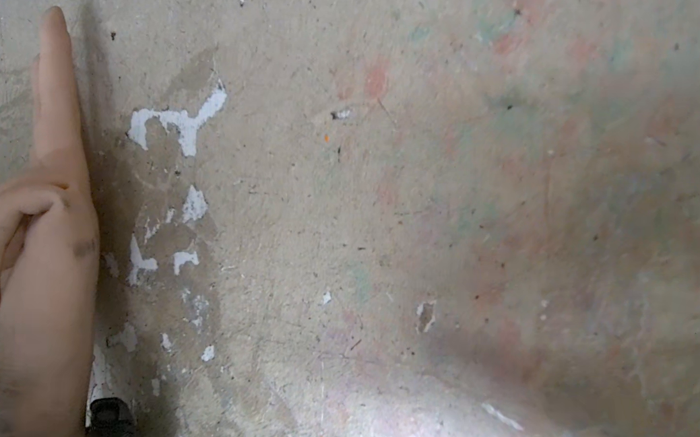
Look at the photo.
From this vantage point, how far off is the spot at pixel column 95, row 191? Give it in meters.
0.236 m
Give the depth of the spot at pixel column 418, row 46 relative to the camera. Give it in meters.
0.151 m
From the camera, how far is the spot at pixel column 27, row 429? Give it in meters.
0.173 m
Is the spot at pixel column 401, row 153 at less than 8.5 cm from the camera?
no
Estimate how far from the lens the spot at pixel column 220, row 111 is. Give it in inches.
7.6 in
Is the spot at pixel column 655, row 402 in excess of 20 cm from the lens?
no
